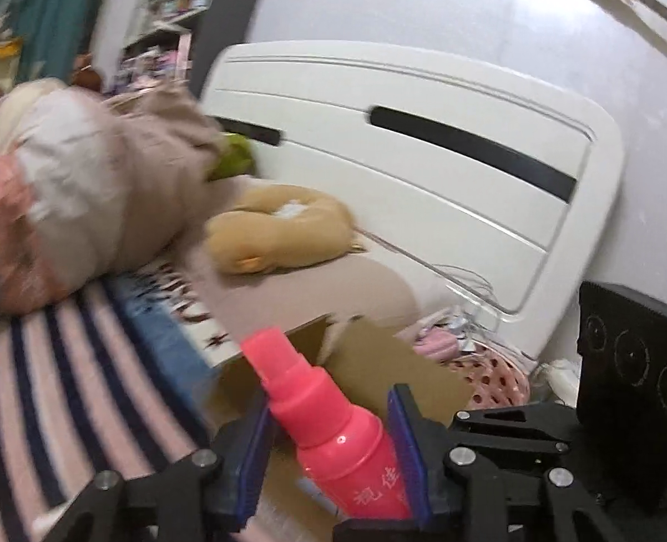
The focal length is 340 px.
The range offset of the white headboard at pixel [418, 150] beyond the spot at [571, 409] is 23.3 in.
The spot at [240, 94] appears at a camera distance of 44.3 in.
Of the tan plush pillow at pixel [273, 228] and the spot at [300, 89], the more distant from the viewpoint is the spot at [300, 89].
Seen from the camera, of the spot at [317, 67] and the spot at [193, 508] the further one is the spot at [317, 67].
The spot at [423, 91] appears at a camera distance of 28.3 in.
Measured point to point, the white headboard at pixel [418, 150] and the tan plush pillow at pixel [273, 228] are 15.8 in apart.
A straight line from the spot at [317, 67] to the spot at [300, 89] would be 3.5 in long.
